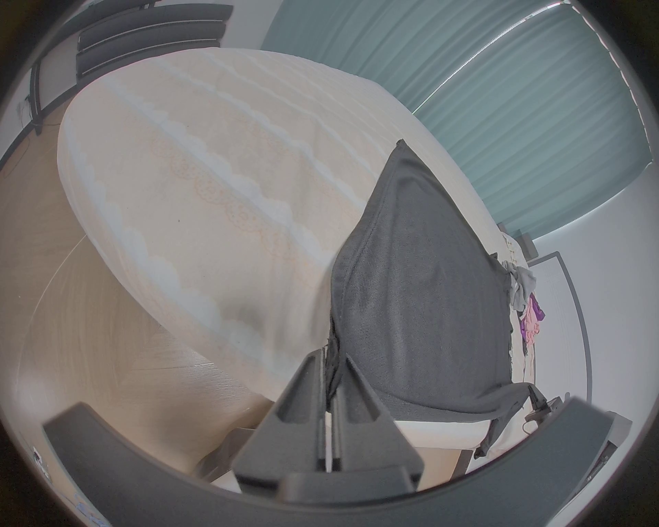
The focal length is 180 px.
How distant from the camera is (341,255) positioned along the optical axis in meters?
0.135

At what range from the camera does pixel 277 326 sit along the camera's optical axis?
0.096m

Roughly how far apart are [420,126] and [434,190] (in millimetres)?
810

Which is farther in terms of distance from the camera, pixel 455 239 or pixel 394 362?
pixel 455 239

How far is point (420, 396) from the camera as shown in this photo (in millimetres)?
121

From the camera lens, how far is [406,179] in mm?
249

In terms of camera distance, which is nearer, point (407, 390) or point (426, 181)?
point (407, 390)

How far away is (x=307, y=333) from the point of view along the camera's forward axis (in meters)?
0.102

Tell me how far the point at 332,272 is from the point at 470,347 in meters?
0.223

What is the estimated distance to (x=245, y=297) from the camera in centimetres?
9.2

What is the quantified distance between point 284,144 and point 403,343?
0.203 meters

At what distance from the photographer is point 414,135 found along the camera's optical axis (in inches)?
19.09

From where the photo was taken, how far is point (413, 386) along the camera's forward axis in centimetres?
12.1

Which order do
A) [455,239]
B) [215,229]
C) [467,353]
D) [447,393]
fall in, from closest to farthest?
[215,229], [447,393], [467,353], [455,239]

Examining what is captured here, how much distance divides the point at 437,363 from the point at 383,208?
16.9cm

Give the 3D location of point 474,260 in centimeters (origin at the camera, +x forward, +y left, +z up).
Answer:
(30.1, -29.7, 0.5)

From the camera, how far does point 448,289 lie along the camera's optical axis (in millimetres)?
196

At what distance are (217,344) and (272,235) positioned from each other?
7.3 cm

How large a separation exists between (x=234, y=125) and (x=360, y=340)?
0.206 metres

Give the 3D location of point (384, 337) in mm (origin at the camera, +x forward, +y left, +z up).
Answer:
(123, -41, -55)

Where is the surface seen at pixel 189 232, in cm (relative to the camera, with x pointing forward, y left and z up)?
(8.5, 7.9, 1.8)

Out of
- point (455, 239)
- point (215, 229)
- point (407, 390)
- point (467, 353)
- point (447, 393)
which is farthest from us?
point (455, 239)

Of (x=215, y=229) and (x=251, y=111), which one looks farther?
(x=251, y=111)
